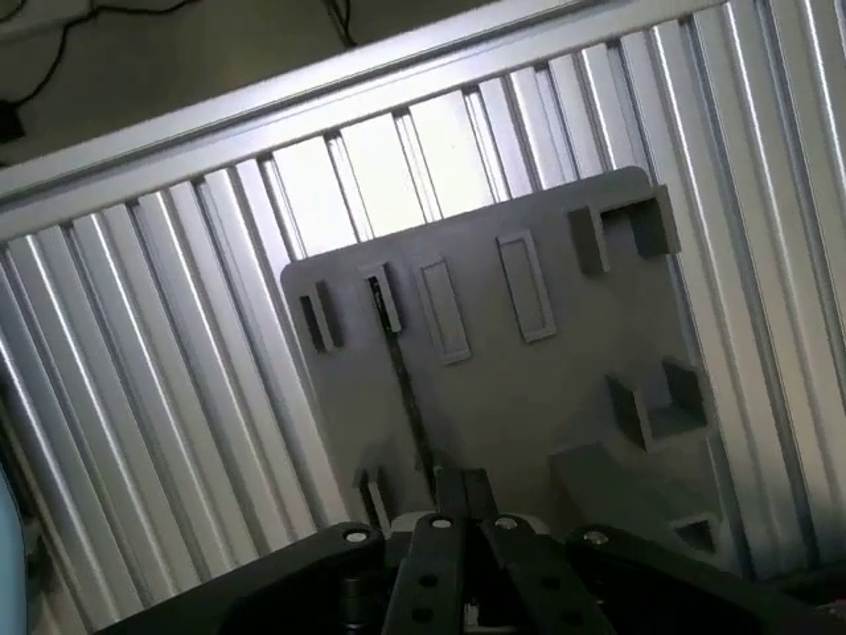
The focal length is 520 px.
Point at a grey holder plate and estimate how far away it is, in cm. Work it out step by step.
Location: (530, 314)
Edge pixels: (331, 453), (686, 356)
Size in pixels = sqrt((686 - 331)**2 + (453 - 356)**2) = 368 px
True size ~ 20.7 cm
Distance = focal length * true size / size in pixels = 520 * 20.7 / 368 = 29.2 cm
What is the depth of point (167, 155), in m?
0.29
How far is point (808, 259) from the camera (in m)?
0.29
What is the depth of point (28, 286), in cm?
29.7
